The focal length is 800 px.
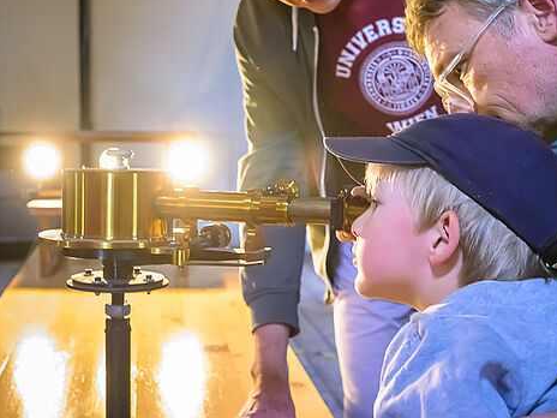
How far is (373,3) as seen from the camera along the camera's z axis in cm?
141

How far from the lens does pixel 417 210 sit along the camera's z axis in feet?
2.64

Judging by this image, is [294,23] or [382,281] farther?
[294,23]

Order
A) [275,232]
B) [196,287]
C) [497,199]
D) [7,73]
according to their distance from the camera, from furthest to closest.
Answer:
[7,73], [196,287], [275,232], [497,199]

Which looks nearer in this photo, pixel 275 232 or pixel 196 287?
pixel 275 232

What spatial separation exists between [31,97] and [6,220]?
1.03 m

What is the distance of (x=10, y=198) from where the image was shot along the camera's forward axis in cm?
649

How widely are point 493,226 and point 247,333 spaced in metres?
0.85

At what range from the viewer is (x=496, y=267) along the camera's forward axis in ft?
2.58

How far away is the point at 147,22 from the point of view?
6.46m

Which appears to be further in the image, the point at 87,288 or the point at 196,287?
the point at 196,287

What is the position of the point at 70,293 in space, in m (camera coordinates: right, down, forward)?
(-0.51, 0.21, 1.96)

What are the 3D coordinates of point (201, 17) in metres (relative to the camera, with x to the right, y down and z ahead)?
(-0.62, -1.53, 6.38)

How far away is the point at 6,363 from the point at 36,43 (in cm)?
570

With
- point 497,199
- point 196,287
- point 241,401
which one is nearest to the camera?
point 497,199

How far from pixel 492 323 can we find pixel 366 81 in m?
0.83

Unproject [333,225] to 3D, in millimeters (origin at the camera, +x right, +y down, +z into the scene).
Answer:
(53, 16, 773)

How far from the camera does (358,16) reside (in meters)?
1.42

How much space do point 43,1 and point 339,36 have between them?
5.60 meters

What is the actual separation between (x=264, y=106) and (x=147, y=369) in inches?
21.3

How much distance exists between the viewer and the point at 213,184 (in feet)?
20.9

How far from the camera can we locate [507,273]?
79 centimetres

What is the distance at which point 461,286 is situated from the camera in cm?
81
